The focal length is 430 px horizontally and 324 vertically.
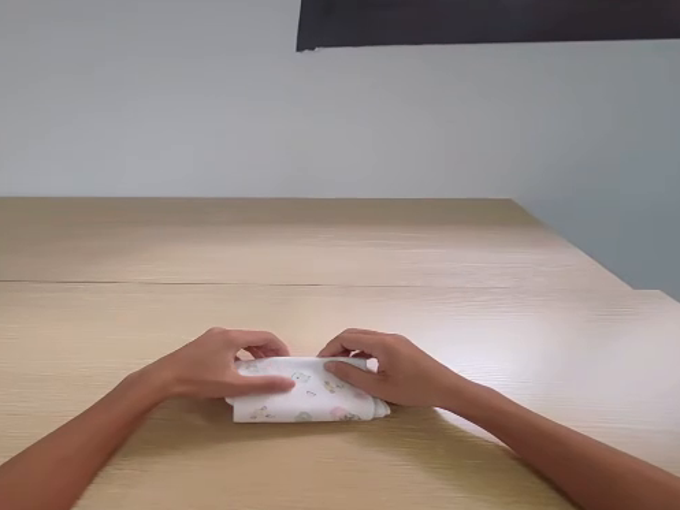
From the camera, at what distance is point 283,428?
349 mm

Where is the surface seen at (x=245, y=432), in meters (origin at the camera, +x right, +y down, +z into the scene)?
(-0.076, 0.203, 0.337)

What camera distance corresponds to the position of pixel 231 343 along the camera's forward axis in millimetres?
353

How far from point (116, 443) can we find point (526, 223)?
0.837 meters

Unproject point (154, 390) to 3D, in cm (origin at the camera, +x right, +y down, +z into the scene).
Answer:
(-14.5, 13.9, 30.2)

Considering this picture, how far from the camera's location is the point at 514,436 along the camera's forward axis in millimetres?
353

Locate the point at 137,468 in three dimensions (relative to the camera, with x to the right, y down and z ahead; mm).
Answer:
(-158, 226, 282)

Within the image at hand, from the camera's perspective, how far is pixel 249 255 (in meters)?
0.668

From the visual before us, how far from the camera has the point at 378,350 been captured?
15.28 inches

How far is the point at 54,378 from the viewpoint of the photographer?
0.368 m

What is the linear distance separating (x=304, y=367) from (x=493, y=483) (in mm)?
194

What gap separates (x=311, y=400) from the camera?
1.183 ft

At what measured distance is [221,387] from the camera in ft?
1.078

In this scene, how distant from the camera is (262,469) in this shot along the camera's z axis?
1.006 ft

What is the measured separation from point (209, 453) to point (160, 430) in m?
0.053
